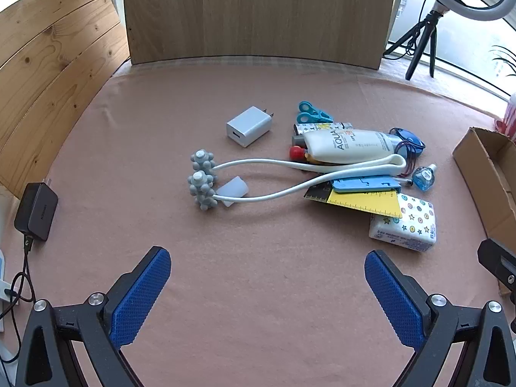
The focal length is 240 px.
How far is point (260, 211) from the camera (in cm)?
22.7
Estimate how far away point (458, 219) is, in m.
0.23
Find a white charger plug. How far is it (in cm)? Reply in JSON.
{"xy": [249, 126], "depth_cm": 26.4}
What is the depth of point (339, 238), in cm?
21.4
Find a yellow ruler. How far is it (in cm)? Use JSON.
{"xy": [366, 204], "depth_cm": 21.1}
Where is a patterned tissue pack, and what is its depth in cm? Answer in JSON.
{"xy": [406, 225], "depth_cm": 20.0}
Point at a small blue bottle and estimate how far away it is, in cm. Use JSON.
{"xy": [424, 177], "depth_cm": 24.9}
